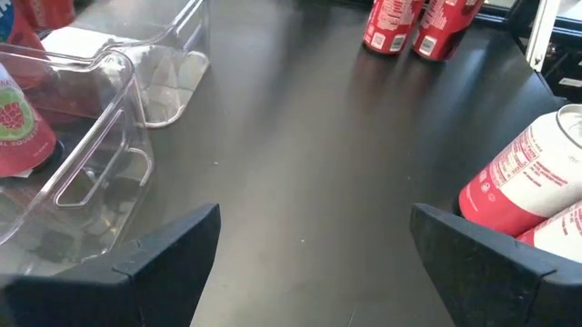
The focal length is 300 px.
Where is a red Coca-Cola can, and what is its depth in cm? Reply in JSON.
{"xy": [395, 14], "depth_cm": 38.7}
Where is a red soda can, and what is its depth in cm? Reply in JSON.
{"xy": [49, 19], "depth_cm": 31.7}
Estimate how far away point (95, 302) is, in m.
0.050
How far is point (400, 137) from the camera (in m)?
0.344
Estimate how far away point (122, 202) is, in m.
0.257
